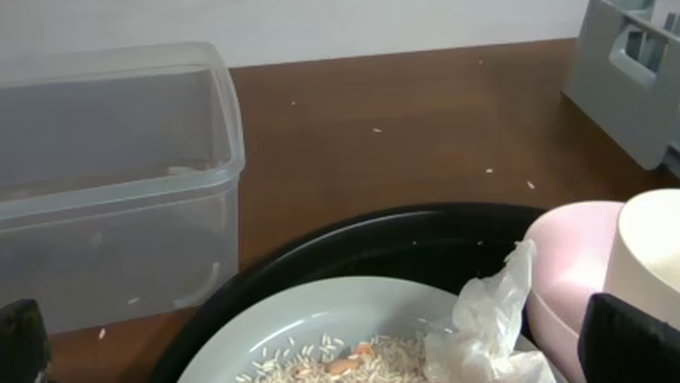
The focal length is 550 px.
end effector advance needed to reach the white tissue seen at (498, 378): 91 millimetres
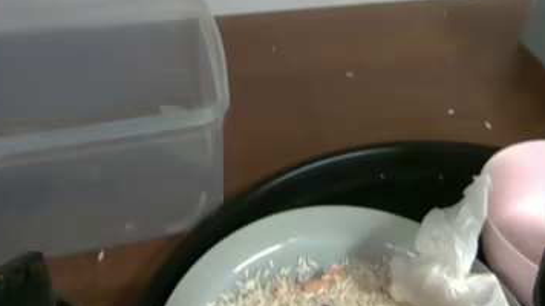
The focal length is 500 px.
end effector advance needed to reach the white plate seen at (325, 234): 166 millimetres
